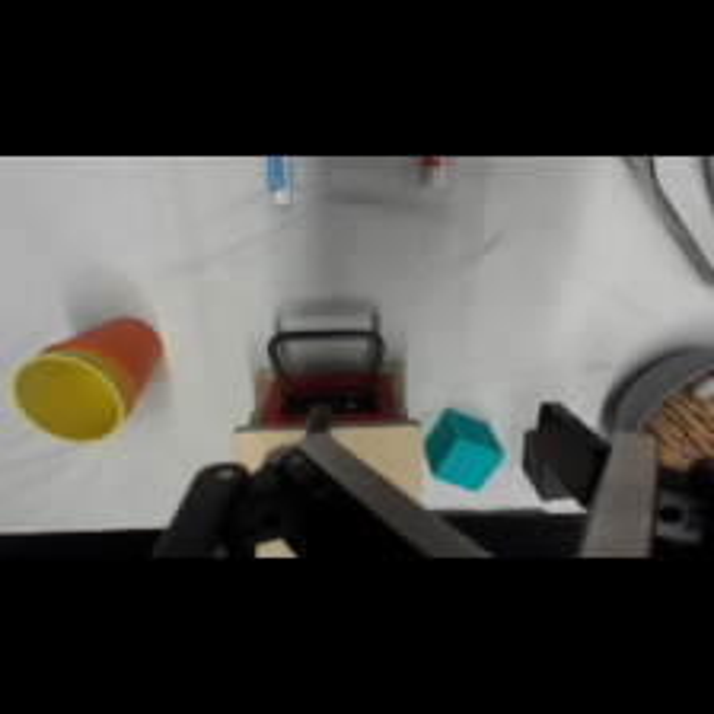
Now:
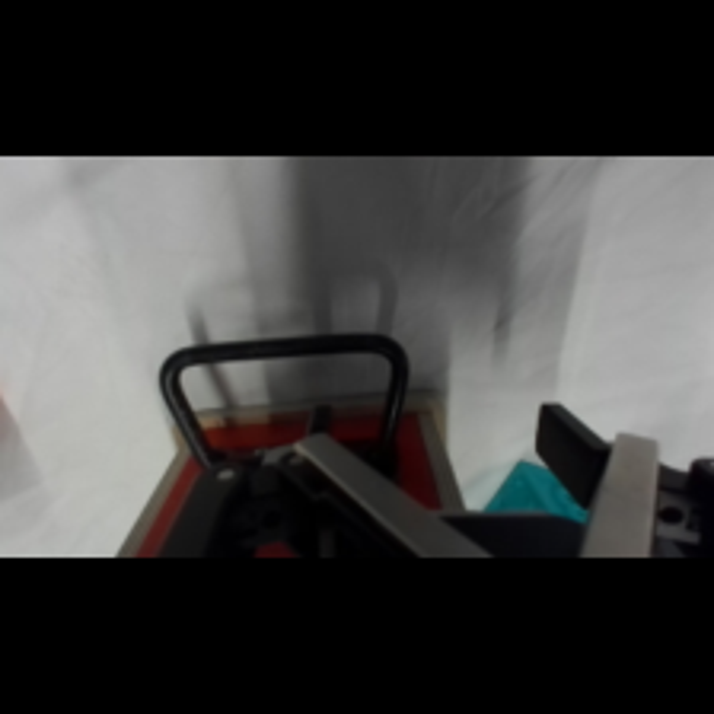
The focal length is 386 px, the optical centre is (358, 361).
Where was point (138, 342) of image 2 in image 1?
[245, 329]
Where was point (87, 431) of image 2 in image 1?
[206, 377]
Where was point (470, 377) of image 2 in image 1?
[418, 358]
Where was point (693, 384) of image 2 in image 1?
[538, 369]
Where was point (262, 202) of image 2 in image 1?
[318, 265]
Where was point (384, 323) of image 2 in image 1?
[373, 326]
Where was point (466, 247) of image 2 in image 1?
[416, 291]
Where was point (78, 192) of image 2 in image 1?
[231, 256]
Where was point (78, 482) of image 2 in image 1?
[193, 408]
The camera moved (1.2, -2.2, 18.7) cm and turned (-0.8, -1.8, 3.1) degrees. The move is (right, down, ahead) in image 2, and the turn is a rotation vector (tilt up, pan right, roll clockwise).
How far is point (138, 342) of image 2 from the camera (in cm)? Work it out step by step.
In image 1: (245, 329)
Lens distortion: small
With the camera's turn undone = (245, 329) rotated by (0.8, 1.8, -3.1) degrees = (256, 330)
Parallax in x = 256 - 138 = 118 px
Pixels from centre = 256 - 358 = -102 px
Depth = (focal length * move right - pixels from centre * move ahead) / parallax = (386 * 1.2 - (-102) * 18.7) / 118 = (463.2 - (-1907.4)) / 118 = 2370.6 / 118 = 20.1 cm
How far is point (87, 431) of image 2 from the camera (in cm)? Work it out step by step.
In image 1: (206, 377)
Lens distortion: small
With the camera's turn undone = (206, 377) rotated by (0.8, 1.8, -3.1) degrees = (221, 379)
Parallax in x = 221 - 87 = 134 px
Pixels from centre = 221 - 358 = -137 px
Depth = (focal length * move right - pixels from centre * move ahead) / parallax = (386 * 1.2 - (-137) * 18.7) / 134 = (463.2 - (-2561.9)) / 134 = 3025.1 / 134 = 22.6 cm
